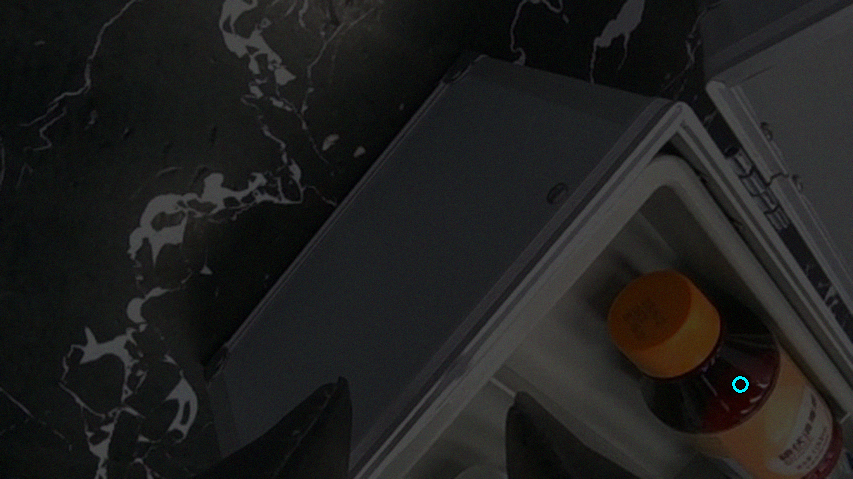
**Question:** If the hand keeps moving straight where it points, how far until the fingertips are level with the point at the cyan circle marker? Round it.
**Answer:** 3 centimeters.

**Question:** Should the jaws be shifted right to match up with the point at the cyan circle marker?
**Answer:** Yes.

